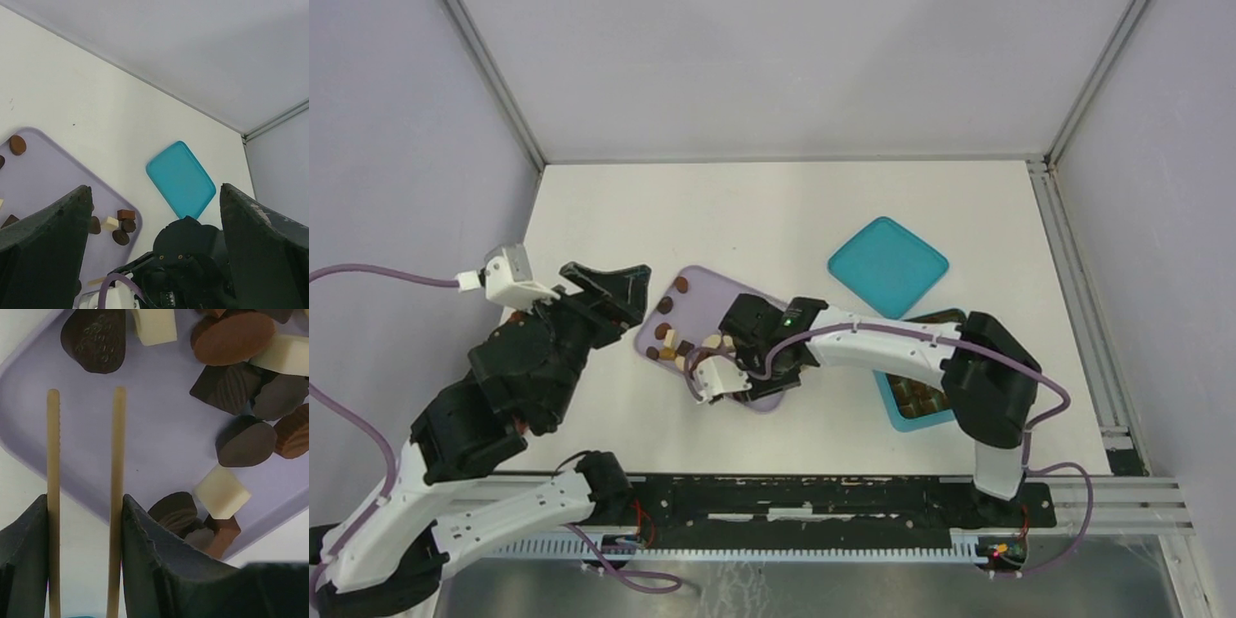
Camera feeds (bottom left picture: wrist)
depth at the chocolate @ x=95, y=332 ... 0.14 metres.
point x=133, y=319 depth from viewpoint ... 0.16 metres.
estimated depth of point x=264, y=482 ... 0.26 metres.
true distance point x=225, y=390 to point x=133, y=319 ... 0.06 metres.
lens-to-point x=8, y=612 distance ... 0.06 metres.
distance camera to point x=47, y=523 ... 0.12 metres.
